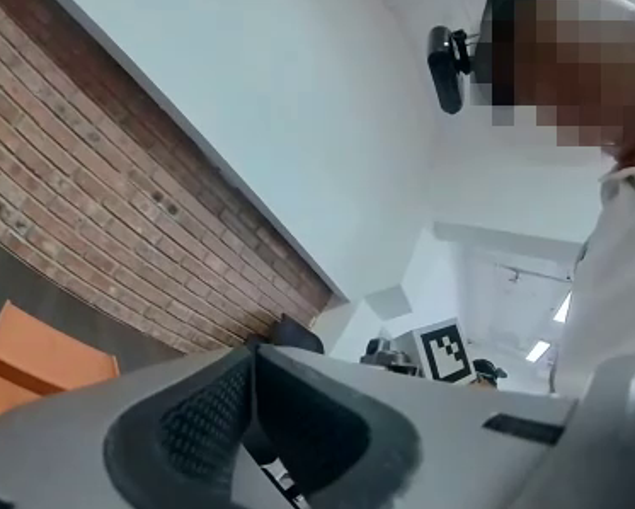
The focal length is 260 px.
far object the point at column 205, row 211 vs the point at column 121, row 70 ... The point at column 205, row 211
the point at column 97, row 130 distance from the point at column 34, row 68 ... 28.7 centimetres
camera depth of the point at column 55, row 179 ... 47.6 centimetres
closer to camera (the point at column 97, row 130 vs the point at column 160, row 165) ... The point at column 97, row 130
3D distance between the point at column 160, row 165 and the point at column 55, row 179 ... 34.5 centimetres
